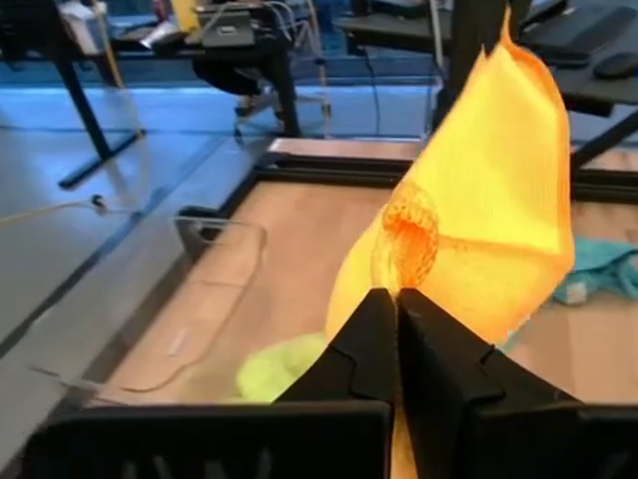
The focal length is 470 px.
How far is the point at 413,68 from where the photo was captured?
3.393 meters

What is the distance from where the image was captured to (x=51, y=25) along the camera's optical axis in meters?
2.326

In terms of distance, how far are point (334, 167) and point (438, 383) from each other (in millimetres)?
850

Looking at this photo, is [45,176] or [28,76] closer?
[45,176]

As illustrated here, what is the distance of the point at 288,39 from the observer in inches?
88.82

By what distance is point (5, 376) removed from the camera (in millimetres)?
1845

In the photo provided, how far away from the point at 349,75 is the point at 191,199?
59.11 inches

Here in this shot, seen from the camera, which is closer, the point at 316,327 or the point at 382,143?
the point at 316,327

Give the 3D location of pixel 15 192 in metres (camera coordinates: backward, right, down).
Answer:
(-3.074, -1.926, -0.302)

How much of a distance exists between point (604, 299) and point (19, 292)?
8.027 ft

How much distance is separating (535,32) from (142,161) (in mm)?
2652

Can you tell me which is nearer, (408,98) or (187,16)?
(187,16)

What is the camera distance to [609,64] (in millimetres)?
989

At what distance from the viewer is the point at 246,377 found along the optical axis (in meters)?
0.504

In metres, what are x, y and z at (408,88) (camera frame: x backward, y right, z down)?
(-3.432, 0.677, -1.127)

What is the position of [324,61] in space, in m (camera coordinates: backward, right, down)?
(-2.936, 0.038, -1.125)

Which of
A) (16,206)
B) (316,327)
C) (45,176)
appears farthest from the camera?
(45,176)

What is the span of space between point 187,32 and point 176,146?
112.9cm

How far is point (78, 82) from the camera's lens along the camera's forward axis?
9.960ft

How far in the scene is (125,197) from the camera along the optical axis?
2859 mm

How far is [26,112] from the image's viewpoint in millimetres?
4272

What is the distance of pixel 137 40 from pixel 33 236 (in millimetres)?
1203

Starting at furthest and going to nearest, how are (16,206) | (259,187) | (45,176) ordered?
(45,176) > (16,206) > (259,187)
